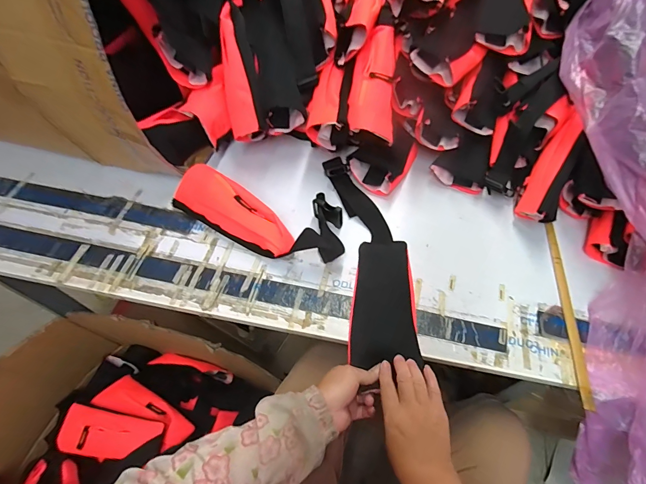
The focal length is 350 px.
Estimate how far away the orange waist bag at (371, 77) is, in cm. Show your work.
Opposite edges: (378, 25), (374, 136)
Actual size ≈ 20.1 cm
Size in pixels = √((378 − 374)² + (136 − 25)²) = 111 px
Distance from the camera = focal length × actual size / size in pixels = 350 × 20.1 / 111 = 63.4 cm
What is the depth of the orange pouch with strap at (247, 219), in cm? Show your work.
Opposite edges: (172, 201), (342, 244)
Actual size ≈ 30.4 cm
Size in pixels = √((342 − 172)² + (244 − 201)²) = 175 px
Distance from the camera = focal length × actual size / size in pixels = 350 × 30.4 / 175 = 60.8 cm
